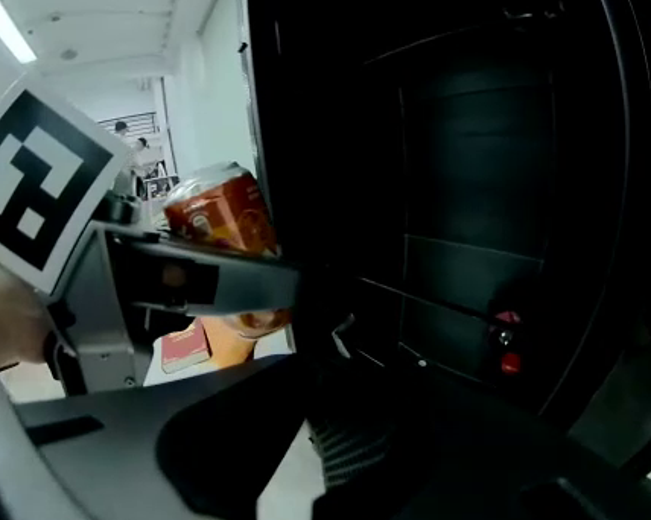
- Depth to the held can at column 218, row 210, please. Give it in cm. Leave out the unit.
= 11.6
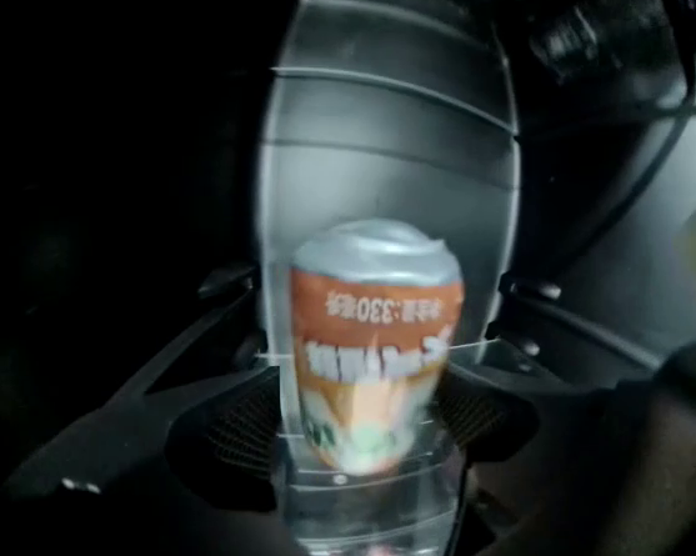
- Depth to the spot at column 482, row 203, please. Give it in cm. Leave out the unit.
= 16.9
